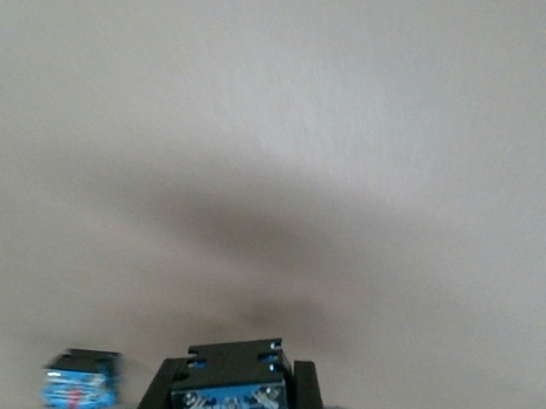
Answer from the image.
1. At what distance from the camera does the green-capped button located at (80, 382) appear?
Approx. 243 millimetres
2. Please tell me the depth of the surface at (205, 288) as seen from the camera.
Approx. 265 millimetres
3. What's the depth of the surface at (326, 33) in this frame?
Approx. 248 millimetres
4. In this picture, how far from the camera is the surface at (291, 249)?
Approx. 261 millimetres
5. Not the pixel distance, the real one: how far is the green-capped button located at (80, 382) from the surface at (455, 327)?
Approx. 215 millimetres
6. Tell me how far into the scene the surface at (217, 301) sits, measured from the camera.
Approx. 266 millimetres
